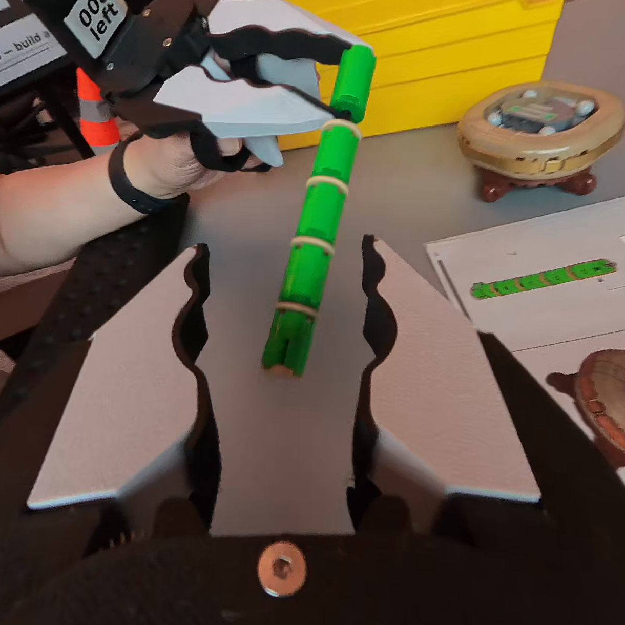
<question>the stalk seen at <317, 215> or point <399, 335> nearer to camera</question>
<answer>Point <399, 335>.</answer>
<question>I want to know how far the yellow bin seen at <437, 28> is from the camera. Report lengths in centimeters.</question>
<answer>32.8 centimeters.</answer>
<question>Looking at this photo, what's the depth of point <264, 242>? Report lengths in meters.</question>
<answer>0.342 meters.</answer>
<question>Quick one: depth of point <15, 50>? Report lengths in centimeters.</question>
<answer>59.2 centimeters.</answer>
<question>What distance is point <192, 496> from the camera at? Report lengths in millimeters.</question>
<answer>215 millimeters.</answer>
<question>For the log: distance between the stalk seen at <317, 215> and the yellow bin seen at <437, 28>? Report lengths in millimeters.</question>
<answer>282 millimeters.</answer>
